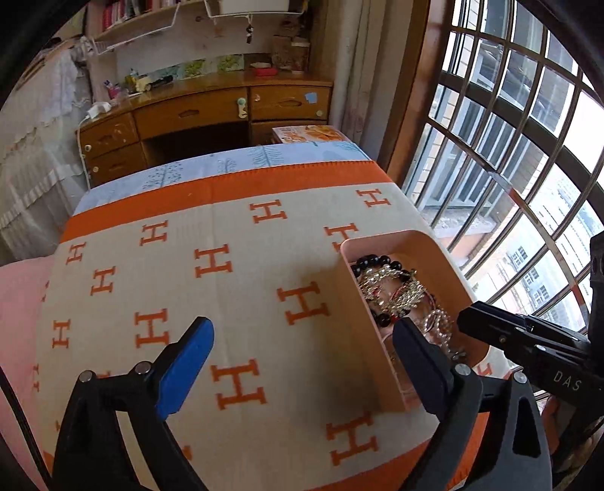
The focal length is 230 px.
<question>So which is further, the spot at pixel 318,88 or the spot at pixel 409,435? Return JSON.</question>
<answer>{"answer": "spot at pixel 318,88"}</answer>
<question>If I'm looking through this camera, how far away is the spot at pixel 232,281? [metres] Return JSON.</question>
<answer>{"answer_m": 0.252}</answer>
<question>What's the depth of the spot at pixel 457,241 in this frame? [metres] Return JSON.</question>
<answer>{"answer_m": 0.630}</answer>
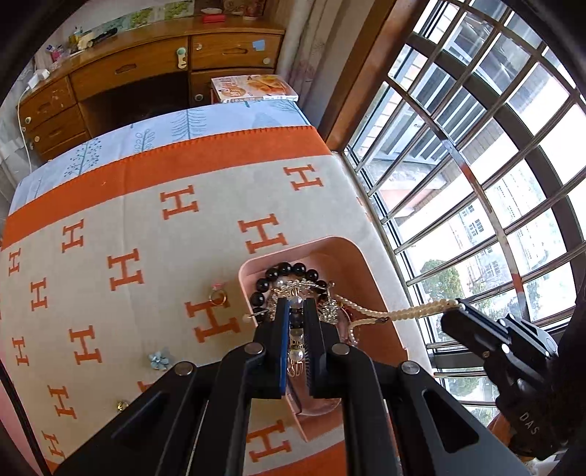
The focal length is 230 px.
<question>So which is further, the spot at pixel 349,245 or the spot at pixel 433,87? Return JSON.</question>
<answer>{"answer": "spot at pixel 433,87"}</answer>
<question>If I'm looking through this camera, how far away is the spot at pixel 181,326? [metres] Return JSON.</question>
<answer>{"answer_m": 0.202}</answer>
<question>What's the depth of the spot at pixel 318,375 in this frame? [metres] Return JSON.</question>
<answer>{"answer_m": 0.072}</answer>
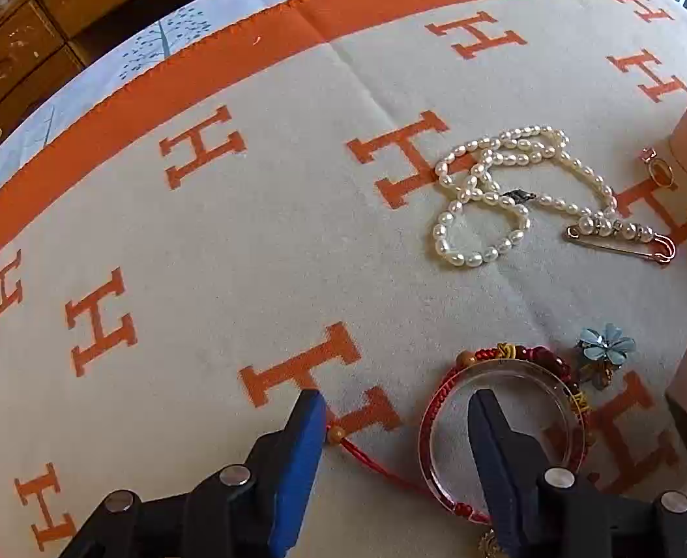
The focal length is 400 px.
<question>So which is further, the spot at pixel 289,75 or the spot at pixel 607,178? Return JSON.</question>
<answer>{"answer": "spot at pixel 289,75"}</answer>
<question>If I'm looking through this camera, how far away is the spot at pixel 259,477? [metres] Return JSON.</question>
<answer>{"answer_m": 0.078}</answer>
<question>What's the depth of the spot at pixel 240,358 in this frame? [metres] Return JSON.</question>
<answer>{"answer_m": 0.152}</answer>
